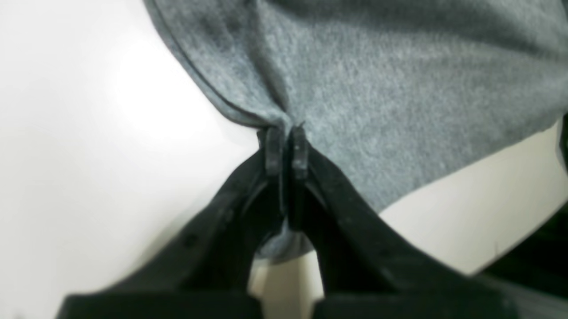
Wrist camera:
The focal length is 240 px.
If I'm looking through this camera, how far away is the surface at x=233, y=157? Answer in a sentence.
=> In this image, the depth of the surface at x=233, y=157 is roughly 13 centimetres.
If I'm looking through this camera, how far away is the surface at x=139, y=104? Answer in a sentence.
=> In this image, the depth of the surface at x=139, y=104 is roughly 11 centimetres.
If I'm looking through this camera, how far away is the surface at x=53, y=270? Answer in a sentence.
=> In this image, the depth of the surface at x=53, y=270 is roughly 10 centimetres.
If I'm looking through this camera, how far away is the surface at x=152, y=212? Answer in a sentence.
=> In this image, the depth of the surface at x=152, y=212 is roughly 11 centimetres.
